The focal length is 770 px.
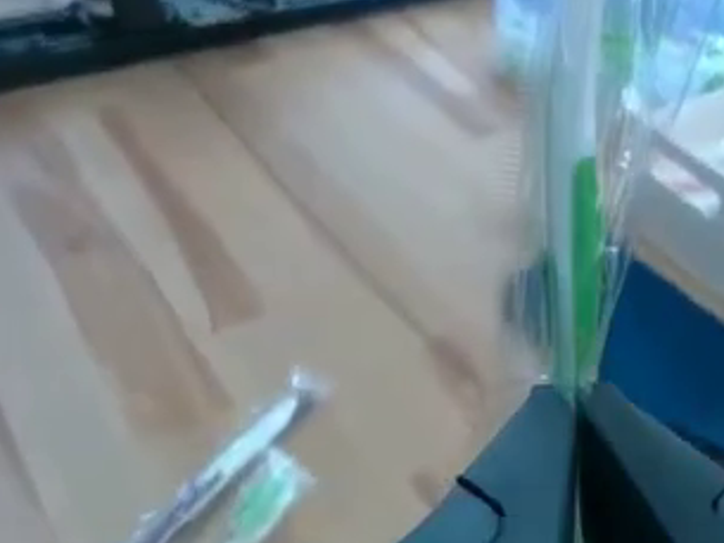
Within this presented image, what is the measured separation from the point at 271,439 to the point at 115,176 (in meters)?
0.232

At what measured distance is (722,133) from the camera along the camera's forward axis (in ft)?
1.624

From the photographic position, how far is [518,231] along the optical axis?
476 mm

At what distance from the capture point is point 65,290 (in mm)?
440

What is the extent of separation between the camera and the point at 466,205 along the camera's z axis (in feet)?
1.622

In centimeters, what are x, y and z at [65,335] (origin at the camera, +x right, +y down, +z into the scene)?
(-14.3, 3.2, 41.6)

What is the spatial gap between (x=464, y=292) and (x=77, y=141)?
0.913 ft

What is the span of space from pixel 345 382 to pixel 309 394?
0.060ft

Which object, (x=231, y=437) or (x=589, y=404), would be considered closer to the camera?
(x=589, y=404)

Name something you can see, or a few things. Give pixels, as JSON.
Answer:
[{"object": "wrapped toothbrush", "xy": [578, 228]}]

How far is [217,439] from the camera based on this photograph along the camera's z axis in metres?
0.366

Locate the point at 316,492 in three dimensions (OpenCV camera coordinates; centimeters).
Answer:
(-1.8, 9.6, 34.5)

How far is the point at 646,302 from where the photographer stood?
1.389 feet

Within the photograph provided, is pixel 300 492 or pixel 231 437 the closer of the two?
pixel 300 492

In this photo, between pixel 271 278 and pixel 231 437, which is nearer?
pixel 231 437

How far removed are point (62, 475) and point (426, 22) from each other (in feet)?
1.597

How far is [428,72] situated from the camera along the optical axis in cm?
61.9

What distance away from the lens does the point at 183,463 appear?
358 mm
